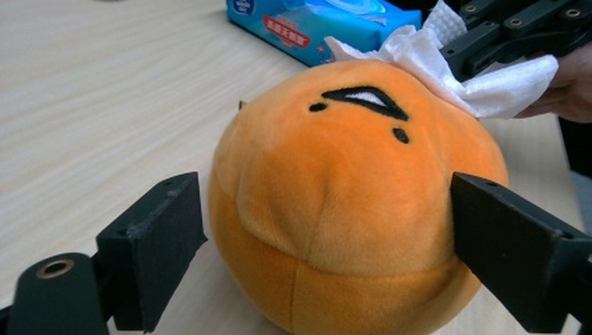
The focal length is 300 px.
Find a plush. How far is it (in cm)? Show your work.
Position in the image: (342, 150)
Opposite edges: (208, 197), (450, 197)
Size in pixels = 450 - 208 = 242 px
Real size: about 7.3 cm
Depth = focal length * real size / size in pixels = 300 * 7.3 / 242 = 9.0 cm
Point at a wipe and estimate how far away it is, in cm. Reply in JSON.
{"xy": [494, 95], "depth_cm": 13.4}
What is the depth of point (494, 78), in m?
0.133
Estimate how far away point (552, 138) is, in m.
0.330
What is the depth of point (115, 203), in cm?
16.4
